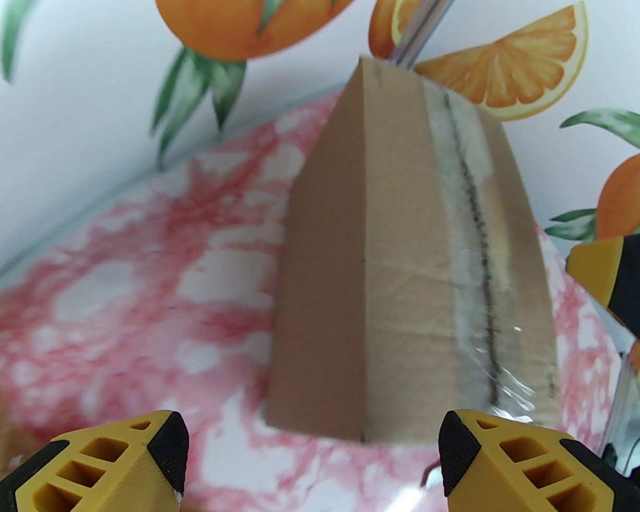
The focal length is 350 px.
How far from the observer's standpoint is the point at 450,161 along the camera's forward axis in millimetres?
188

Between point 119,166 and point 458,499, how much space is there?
1.138 feet

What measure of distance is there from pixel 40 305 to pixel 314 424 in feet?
0.81

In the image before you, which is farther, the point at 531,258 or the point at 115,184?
the point at 115,184

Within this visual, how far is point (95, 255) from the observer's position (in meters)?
0.26

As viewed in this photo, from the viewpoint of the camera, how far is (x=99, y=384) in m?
0.22

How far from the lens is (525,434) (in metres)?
0.07

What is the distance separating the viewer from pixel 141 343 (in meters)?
0.24

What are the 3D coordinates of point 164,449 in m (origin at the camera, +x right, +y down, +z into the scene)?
(-0.040, 0.050, 0.074)

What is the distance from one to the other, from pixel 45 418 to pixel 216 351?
0.543 ft

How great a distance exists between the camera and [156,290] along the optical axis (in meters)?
0.27

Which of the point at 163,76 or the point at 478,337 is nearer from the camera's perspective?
the point at 478,337

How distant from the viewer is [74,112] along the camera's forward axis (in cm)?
19.4

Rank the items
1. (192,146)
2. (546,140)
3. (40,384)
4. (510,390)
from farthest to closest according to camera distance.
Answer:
(546,140), (192,146), (40,384), (510,390)

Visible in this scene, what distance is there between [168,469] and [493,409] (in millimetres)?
132

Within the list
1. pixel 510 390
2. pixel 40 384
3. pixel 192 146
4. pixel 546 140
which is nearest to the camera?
pixel 510 390

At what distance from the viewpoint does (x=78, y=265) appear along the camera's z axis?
0.25m

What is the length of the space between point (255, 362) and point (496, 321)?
0.618ft

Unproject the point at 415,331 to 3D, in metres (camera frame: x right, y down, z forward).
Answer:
(0.038, 0.030, 0.135)

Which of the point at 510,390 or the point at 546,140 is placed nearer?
the point at 510,390

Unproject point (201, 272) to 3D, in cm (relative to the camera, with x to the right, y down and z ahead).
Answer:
(-9.9, 1.4, 28.6)

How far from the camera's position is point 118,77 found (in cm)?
20.5

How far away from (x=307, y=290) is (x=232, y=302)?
9.8 cm
